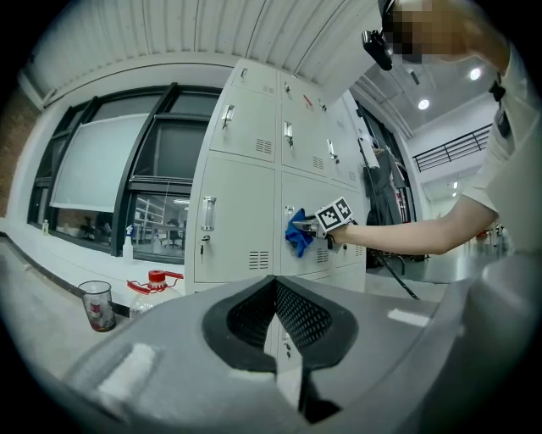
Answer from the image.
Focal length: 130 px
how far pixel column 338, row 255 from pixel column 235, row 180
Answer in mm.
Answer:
568 mm
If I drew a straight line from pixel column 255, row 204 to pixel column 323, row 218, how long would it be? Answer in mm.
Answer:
229 mm
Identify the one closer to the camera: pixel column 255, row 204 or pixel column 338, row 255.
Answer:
Pixel column 255, row 204
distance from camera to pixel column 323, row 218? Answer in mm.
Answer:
351 mm
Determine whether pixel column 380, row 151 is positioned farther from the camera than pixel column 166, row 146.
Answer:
Yes
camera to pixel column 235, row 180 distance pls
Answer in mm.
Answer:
428 mm
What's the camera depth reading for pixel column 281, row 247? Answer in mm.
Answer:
460 mm
